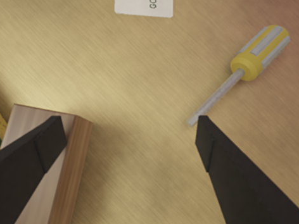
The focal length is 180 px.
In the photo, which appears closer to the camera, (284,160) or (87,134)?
(87,134)

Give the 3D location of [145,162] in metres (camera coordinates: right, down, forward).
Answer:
(-0.003, 0.042, 0.150)

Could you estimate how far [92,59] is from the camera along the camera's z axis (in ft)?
0.53

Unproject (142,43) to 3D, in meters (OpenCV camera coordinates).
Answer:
(-0.006, -0.061, 0.167)

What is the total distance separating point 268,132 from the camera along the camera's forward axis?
0.535 ft

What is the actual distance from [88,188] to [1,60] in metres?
0.13

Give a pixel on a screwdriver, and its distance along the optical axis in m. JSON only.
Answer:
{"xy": [248, 64], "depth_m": 0.146}

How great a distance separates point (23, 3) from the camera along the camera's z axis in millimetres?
163

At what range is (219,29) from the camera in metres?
0.18

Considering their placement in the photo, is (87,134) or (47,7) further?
(47,7)

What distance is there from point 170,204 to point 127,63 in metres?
0.12

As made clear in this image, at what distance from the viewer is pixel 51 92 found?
153 millimetres

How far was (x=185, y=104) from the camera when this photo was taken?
16.1cm

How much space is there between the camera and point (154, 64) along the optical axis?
0.539 ft

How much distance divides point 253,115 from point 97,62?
147 millimetres

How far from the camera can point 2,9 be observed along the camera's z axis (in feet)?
0.53

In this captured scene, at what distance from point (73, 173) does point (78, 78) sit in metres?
0.08

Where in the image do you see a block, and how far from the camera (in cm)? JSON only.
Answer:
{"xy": [59, 180], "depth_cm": 10.0}
